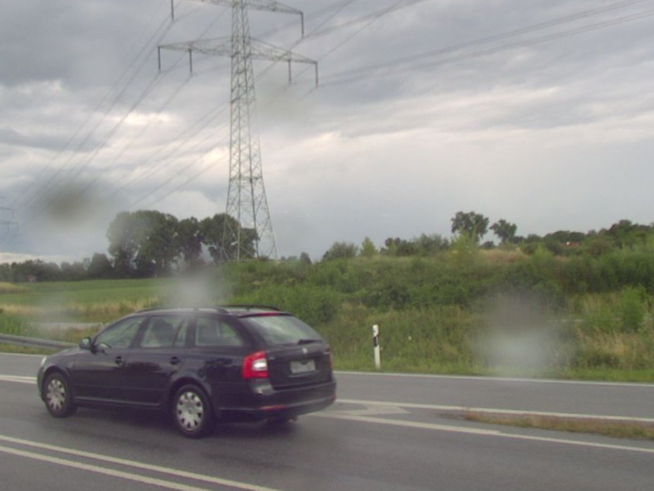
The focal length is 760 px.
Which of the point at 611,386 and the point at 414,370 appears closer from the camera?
the point at 414,370

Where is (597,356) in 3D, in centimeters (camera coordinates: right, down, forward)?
(642, 260, 1870)

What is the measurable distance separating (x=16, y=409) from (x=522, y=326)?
17.6 m

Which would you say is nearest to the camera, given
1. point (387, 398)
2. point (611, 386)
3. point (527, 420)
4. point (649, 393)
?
point (387, 398)

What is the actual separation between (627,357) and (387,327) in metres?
8.64

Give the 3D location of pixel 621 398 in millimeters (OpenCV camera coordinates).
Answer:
(4600, 2363, 12343)

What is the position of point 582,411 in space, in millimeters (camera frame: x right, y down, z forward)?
(3504, 2232, 10735)

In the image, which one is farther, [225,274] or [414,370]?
[225,274]

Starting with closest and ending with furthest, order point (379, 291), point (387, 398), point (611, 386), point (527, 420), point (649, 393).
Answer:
1. point (387, 398)
2. point (527, 420)
3. point (649, 393)
4. point (611, 386)
5. point (379, 291)

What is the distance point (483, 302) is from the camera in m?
43.3

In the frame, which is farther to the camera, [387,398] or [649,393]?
[649,393]

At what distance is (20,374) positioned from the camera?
16.3 meters

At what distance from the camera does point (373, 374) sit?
6973mm

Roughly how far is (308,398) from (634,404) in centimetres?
630

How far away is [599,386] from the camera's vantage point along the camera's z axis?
46.5 ft

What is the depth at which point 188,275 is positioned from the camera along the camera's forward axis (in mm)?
69717

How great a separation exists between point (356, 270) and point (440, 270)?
622 cm

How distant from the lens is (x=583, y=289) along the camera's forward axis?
4269 cm

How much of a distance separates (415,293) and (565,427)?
36.2 metres

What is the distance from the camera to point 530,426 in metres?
9.28

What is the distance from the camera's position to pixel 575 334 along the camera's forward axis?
23.8 meters

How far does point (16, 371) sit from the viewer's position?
17.1 metres

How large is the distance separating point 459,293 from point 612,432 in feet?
119
